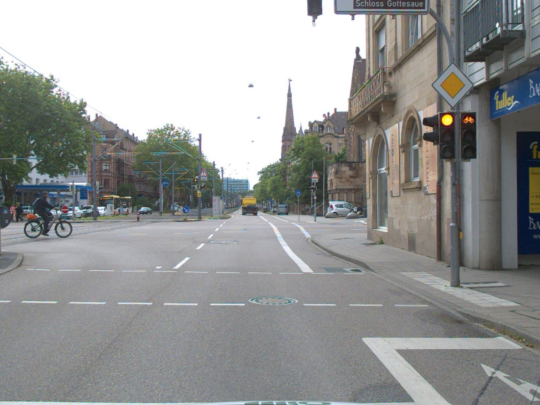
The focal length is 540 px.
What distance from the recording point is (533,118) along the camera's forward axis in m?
12.4

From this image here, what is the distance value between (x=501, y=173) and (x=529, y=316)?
18.9 ft

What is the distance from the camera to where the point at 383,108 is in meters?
18.0

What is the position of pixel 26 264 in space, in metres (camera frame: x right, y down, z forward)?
(-5.89, 1.42, 13.06)

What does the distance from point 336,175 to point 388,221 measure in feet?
177

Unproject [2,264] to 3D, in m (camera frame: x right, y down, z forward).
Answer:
(-6.03, 1.34, 12.18)

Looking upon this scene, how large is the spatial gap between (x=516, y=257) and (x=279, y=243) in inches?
433

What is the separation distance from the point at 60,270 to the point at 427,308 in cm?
798

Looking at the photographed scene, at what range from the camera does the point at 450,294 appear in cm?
921

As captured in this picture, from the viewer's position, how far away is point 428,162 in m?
14.6

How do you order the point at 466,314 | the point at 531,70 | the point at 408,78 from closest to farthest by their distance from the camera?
1. the point at 466,314
2. the point at 531,70
3. the point at 408,78

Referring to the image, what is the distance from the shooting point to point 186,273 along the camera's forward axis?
11.7 metres

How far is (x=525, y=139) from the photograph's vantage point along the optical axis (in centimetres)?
1247

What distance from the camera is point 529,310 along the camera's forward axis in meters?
7.55

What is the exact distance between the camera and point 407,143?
663 inches

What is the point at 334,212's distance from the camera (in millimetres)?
64399

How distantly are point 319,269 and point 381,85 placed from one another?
24.4ft

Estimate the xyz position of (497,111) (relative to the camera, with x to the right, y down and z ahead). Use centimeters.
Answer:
(495, -189, 1193)

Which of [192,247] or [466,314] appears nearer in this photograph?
[466,314]

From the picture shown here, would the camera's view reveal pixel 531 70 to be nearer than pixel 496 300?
No

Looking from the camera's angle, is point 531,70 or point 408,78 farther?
point 408,78

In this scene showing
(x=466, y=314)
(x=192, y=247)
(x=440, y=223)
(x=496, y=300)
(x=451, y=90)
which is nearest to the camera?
(x=466, y=314)

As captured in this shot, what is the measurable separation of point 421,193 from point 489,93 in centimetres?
381
